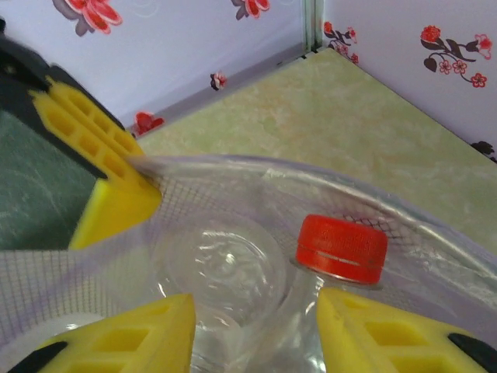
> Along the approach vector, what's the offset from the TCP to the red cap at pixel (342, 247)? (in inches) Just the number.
0.4
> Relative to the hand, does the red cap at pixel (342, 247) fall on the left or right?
right
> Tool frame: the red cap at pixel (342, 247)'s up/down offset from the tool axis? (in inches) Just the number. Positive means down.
-0.5
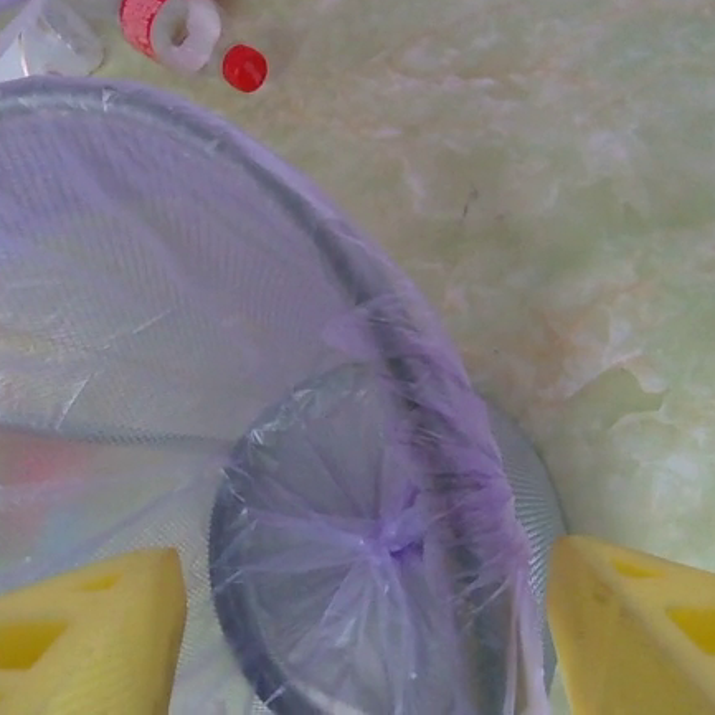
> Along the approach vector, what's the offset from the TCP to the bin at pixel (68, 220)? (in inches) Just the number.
5.2
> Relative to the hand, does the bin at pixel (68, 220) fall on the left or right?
left
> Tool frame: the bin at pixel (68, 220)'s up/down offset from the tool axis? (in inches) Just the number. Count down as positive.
-0.6
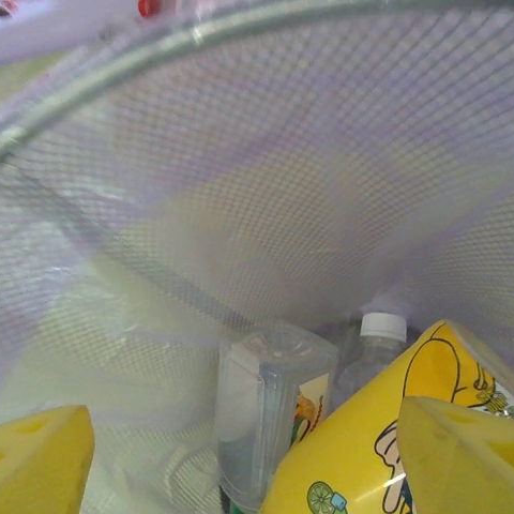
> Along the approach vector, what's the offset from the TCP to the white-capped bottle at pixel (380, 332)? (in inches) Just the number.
6.6
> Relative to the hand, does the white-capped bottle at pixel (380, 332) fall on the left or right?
right
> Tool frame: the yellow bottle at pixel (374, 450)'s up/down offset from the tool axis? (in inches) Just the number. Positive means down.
2.9
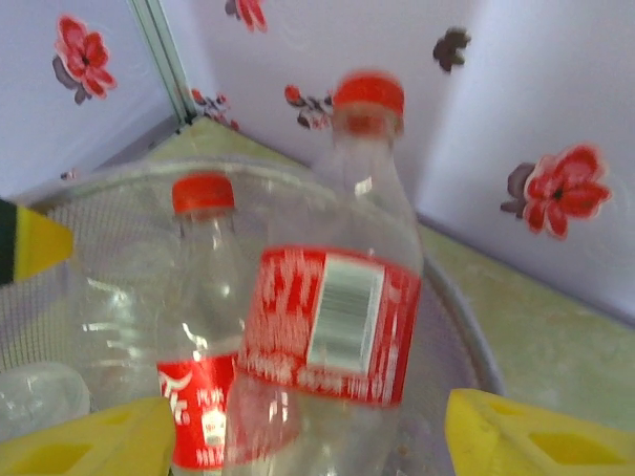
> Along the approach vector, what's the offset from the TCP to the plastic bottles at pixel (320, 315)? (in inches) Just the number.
1.5
